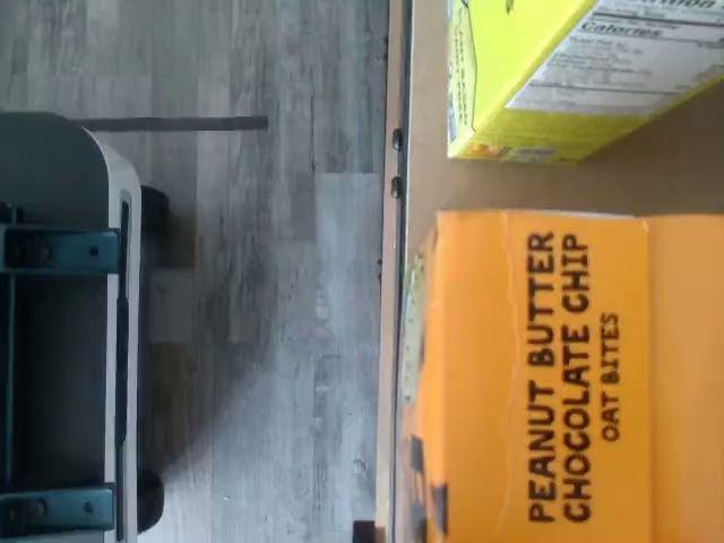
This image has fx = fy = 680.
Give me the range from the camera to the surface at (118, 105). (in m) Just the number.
1.001

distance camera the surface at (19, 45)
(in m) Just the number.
1.009

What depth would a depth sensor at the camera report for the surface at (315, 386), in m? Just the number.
0.975

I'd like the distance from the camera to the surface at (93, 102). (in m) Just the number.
1.002

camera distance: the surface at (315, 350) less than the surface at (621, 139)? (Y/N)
N

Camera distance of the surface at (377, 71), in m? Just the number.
1.002

